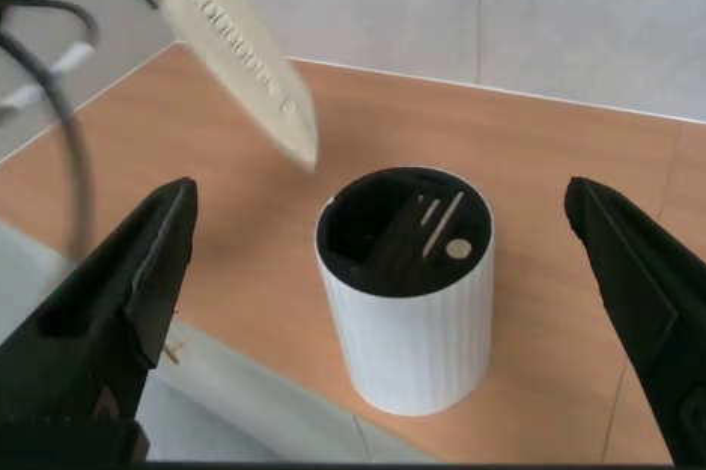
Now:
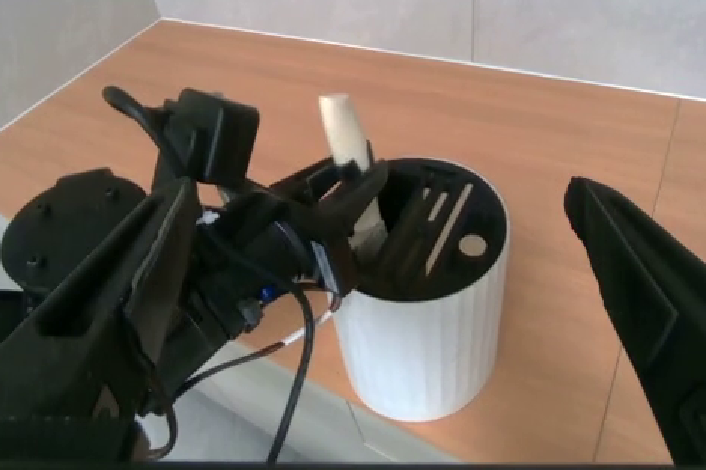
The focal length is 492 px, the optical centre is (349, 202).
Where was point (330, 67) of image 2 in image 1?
[339, 88]
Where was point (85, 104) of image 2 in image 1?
[101, 123]
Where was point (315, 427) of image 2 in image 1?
[322, 442]
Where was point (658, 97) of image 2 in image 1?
[660, 119]
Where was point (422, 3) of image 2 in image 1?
[428, 28]
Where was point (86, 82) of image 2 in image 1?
[103, 101]
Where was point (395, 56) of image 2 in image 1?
[402, 78]
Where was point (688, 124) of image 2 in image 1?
[690, 145]
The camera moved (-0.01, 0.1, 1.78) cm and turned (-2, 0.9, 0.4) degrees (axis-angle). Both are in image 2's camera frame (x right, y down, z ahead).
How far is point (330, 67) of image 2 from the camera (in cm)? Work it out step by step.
In image 1: (339, 88)
Lens distortion: small
Without the rotation = (339, 88) rotated by (2, -0.9, -0.4) degrees = (330, 70)
Disparity in y = 70 - 67 = 3 px, too small to triangulate
Estimated depth ≈ 91.6 cm
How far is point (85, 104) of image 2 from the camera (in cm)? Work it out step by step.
In image 1: (101, 123)
Lens distortion: small
Without the rotation = (101, 123) rotated by (2, -0.9, -0.4) degrees = (89, 106)
Disparity in x = 89 - 85 = 4 px, too small to triangulate
Estimated depth ≈ 101.1 cm
